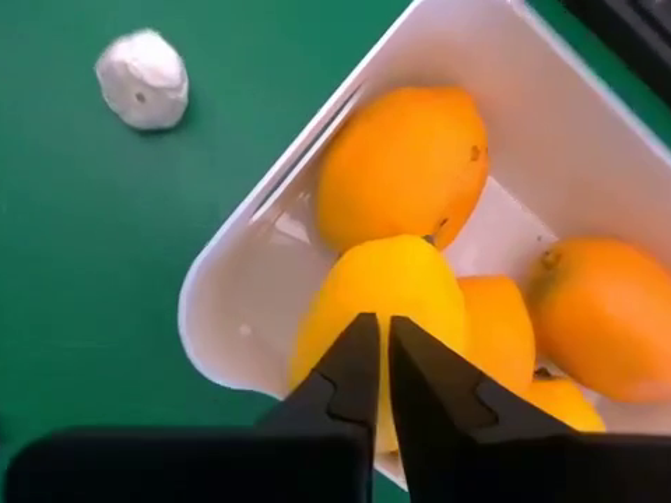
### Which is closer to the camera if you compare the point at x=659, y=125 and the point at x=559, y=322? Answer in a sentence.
From the camera's viewpoint, the closer of the point at x=659, y=125 and the point at x=559, y=322 is the point at x=559, y=322.

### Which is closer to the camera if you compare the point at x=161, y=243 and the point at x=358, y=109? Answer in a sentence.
From the camera's viewpoint, the closer of the point at x=161, y=243 and the point at x=358, y=109 is the point at x=358, y=109.

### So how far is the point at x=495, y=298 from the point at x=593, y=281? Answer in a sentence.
The real-world distance between the point at x=495, y=298 and the point at x=593, y=281 is approximately 4.5 cm.

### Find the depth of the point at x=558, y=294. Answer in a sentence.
Seen from the camera, the point at x=558, y=294 lies at a depth of 17.9 cm.

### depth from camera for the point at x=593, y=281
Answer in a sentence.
The point at x=593, y=281 lies at roughly 17.3 cm from the camera.

